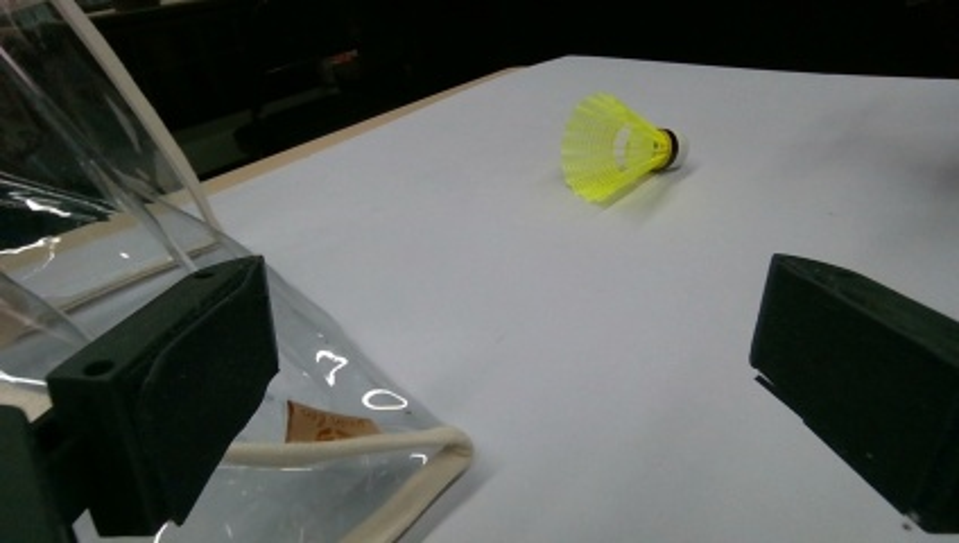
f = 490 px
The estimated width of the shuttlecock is 60mm.
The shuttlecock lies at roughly 326mm from the camera.
